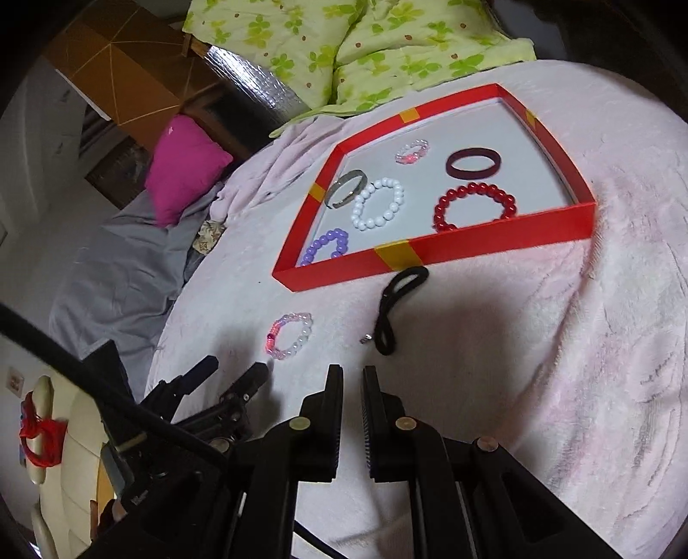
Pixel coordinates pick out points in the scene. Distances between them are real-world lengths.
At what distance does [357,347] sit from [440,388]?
0.224 ft

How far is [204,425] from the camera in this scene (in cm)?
15.0

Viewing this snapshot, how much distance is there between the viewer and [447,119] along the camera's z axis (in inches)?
10.48

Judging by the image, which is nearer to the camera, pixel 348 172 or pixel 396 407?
pixel 396 407

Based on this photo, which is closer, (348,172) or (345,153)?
(348,172)

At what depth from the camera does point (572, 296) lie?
0.107 meters

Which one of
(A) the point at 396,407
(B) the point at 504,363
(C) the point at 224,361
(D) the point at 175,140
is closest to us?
(A) the point at 396,407

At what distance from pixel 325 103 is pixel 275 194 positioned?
1.471ft

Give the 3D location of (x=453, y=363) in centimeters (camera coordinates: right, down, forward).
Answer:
(5.8, 3.3, 13.6)

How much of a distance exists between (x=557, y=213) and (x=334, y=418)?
0.507ft

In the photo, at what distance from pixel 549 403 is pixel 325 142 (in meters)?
0.622

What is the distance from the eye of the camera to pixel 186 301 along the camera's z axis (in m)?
0.562

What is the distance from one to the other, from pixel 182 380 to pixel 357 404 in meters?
0.183

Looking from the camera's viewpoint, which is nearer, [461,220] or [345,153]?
[461,220]

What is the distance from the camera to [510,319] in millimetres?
127

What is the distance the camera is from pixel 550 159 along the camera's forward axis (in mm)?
148

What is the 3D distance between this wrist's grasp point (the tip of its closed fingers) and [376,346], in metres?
0.047

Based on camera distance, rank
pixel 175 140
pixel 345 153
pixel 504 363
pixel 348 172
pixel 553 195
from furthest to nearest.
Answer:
pixel 175 140 > pixel 345 153 > pixel 348 172 > pixel 553 195 > pixel 504 363

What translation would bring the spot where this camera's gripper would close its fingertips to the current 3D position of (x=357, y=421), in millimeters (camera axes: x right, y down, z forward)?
(4, 37, 25)

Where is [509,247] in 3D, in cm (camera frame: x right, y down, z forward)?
(10.2, -3.6, 14.3)

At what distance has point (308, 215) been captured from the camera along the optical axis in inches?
11.68

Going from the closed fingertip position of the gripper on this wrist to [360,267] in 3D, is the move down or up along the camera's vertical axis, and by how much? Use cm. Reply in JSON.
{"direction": "up", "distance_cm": 6.4}

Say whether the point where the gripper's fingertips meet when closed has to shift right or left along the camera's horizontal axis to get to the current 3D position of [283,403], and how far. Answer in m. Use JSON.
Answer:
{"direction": "left", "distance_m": 0.054}

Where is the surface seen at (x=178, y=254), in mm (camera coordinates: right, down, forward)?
(-529, -150, 690)

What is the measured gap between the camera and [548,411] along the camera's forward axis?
90 millimetres

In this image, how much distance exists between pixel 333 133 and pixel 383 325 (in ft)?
1.798

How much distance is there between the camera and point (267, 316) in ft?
0.914
